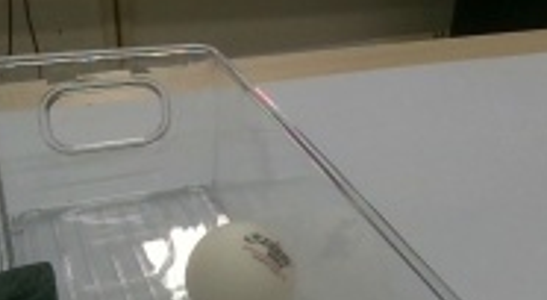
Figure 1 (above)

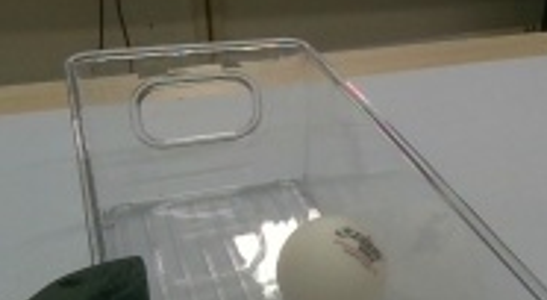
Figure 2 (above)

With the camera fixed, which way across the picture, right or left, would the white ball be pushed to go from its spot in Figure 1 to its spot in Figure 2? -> Right.
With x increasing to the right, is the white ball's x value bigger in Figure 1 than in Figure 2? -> No.
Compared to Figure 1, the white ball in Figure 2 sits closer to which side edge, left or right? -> Right.
